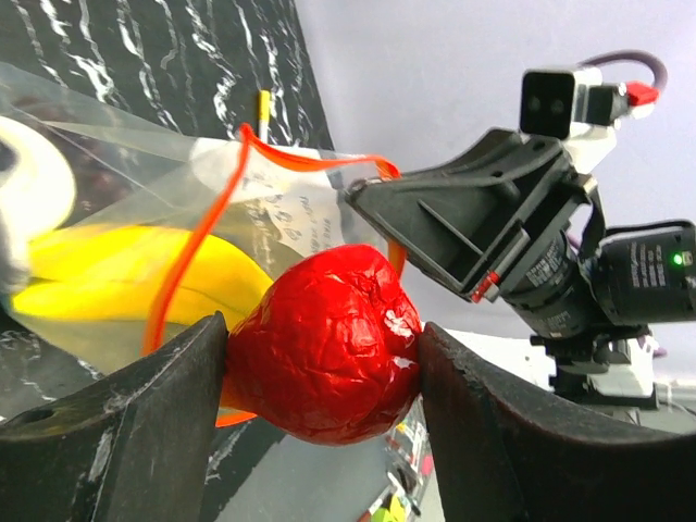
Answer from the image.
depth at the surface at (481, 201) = 27 centimetres
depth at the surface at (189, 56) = 50 centimetres
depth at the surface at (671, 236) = 28 centimetres
